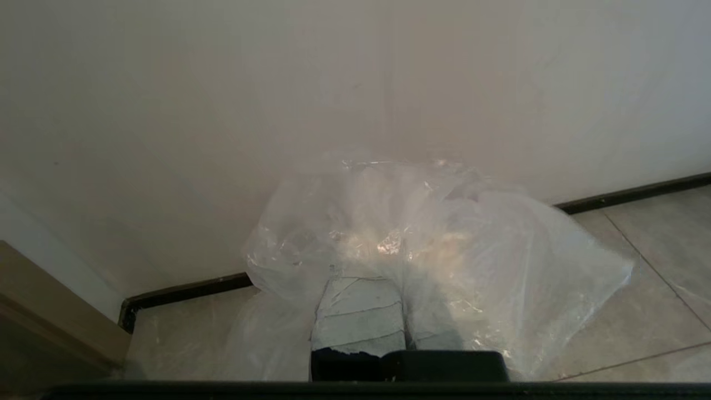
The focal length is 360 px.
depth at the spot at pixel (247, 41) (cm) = 49.7
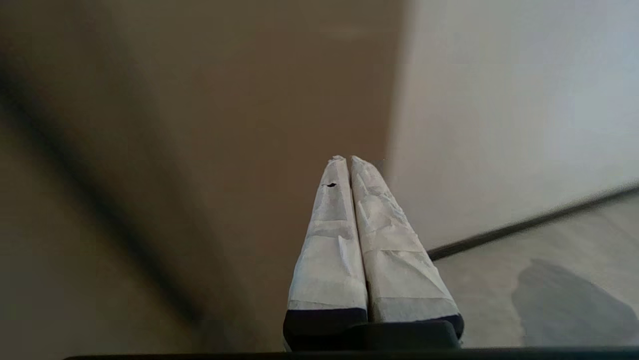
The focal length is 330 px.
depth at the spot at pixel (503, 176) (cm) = 70.8
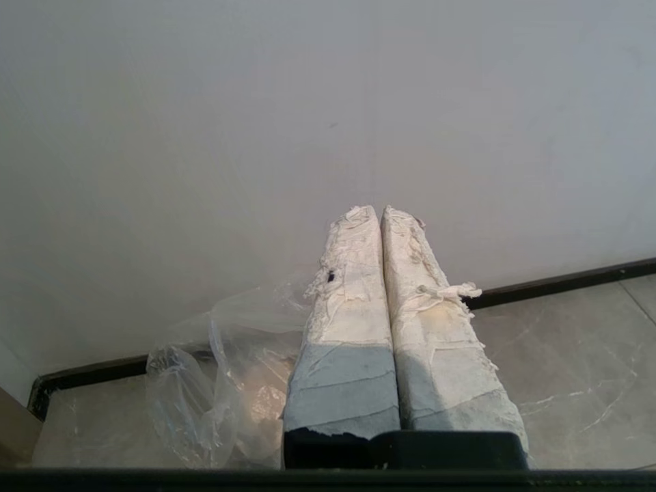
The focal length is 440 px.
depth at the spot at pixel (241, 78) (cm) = 54.2
